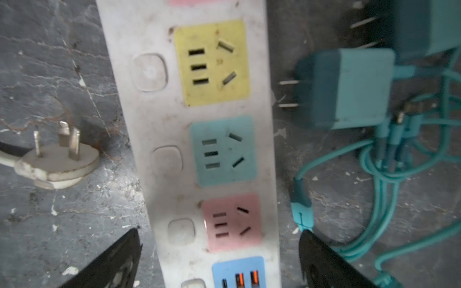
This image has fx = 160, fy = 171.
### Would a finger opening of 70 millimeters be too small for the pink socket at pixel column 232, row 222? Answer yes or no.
no

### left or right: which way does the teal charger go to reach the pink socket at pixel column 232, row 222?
left

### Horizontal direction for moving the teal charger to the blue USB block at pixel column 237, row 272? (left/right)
left

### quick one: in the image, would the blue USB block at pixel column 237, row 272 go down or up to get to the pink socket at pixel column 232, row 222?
up

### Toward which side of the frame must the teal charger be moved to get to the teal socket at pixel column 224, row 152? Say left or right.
left

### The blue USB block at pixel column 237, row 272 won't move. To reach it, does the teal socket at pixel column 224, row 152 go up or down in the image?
down

